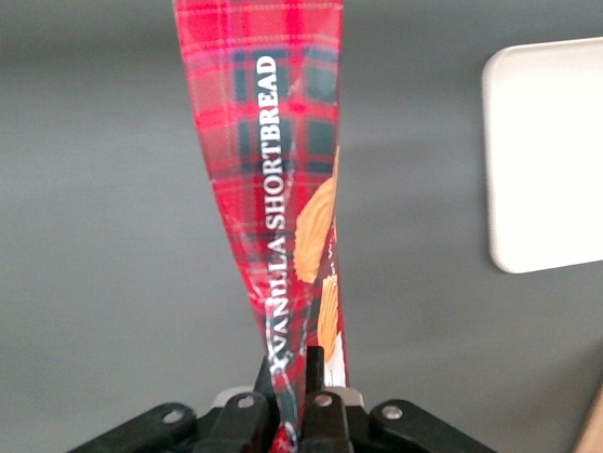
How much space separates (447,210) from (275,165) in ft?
1.408

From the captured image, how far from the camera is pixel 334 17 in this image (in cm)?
9.9

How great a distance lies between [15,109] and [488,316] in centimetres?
58.5

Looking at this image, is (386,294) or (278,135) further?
(386,294)

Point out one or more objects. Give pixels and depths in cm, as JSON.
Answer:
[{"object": "box", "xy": [277, 182], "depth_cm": 10.4}]

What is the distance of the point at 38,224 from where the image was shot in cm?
46.3

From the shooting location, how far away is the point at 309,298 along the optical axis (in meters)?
0.112

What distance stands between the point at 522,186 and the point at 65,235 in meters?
0.527

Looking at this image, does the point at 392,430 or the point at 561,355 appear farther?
the point at 561,355

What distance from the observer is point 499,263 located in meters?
0.507

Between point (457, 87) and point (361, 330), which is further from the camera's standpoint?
point (361, 330)

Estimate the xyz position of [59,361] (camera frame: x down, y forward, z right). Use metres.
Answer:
(0.155, 0.488, -0.276)

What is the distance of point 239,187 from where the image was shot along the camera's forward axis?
10.4 centimetres

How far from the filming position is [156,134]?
45.7 cm

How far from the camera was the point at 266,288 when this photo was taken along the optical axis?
4.22 inches

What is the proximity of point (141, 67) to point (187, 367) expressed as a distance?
338 mm

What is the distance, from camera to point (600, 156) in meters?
0.493

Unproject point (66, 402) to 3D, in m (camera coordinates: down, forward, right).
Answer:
(0.205, 0.497, -0.273)
